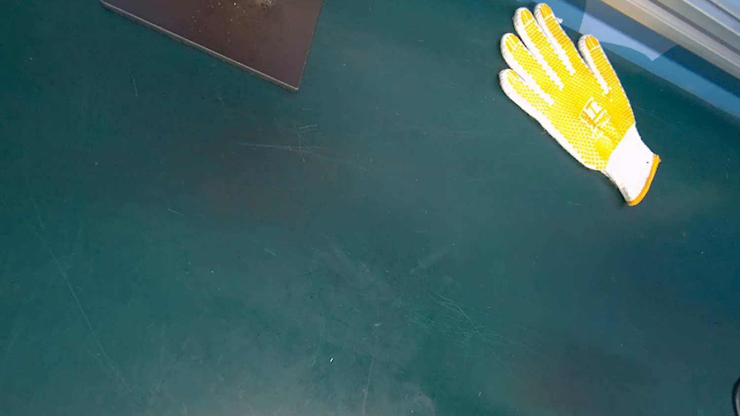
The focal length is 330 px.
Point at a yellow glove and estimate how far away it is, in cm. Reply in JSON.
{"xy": [568, 93], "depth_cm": 34.8}
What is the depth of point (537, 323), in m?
0.31
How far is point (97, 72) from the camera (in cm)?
22.7
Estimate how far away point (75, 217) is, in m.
0.21
